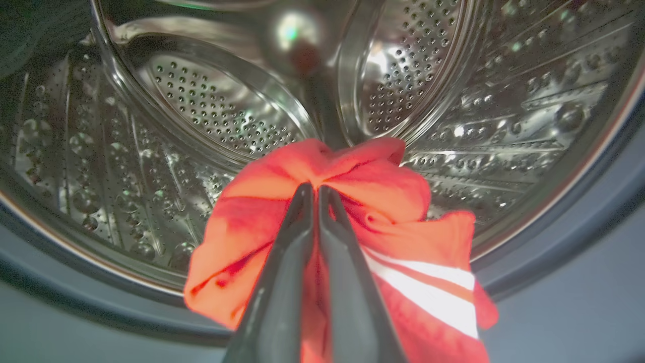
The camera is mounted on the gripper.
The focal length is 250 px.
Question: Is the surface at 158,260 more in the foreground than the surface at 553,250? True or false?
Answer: false

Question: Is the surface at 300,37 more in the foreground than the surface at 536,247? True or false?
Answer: false

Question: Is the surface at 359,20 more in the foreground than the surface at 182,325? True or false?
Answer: false

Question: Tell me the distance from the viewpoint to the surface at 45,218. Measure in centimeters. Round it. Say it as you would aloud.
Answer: twelve centimetres

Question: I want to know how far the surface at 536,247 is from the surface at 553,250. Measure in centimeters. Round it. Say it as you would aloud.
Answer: one centimetre

